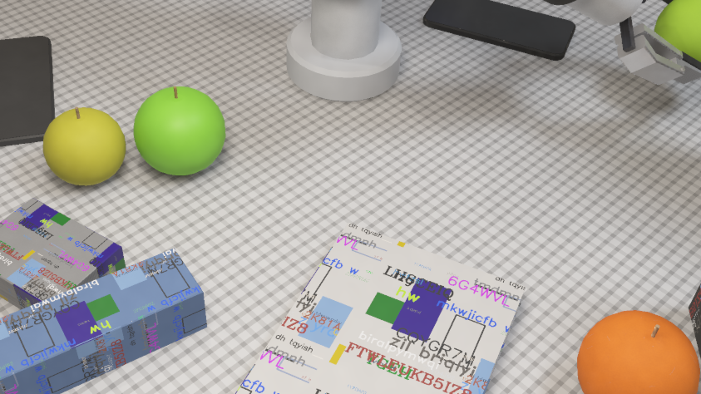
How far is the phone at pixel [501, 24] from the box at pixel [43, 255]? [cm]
Around 53.1 cm, point to point.
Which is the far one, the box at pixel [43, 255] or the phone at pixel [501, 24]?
The phone is farther.
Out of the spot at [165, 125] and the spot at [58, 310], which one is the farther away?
The spot at [165, 125] is the more distant one.
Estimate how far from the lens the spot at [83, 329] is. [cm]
Roughly 55.2 cm from the viewpoint.
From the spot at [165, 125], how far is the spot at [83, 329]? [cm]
18.9 cm
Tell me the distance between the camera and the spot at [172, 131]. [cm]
It's 67.2 cm away.
